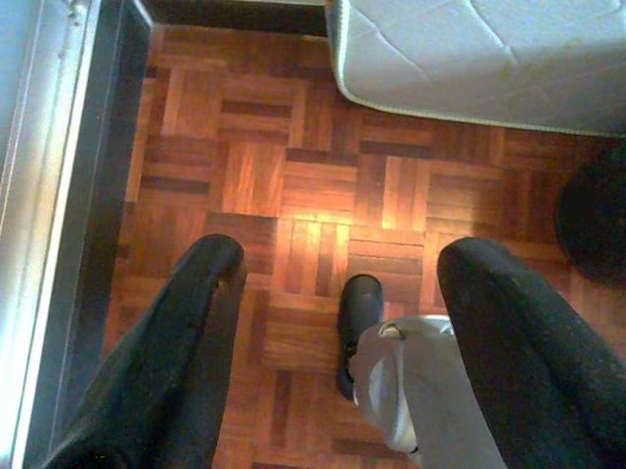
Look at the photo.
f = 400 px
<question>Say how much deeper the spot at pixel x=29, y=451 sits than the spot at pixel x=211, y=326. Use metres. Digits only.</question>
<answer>0.443</answer>
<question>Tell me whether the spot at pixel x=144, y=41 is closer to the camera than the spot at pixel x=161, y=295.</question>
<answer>No.</answer>
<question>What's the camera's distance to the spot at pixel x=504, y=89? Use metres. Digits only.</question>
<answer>0.558</answer>
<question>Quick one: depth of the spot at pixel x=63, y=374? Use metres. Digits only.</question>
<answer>0.554</answer>
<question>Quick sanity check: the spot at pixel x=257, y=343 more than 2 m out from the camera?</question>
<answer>No.</answer>
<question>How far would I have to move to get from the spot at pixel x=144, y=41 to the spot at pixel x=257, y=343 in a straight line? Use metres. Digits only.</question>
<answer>0.541</answer>
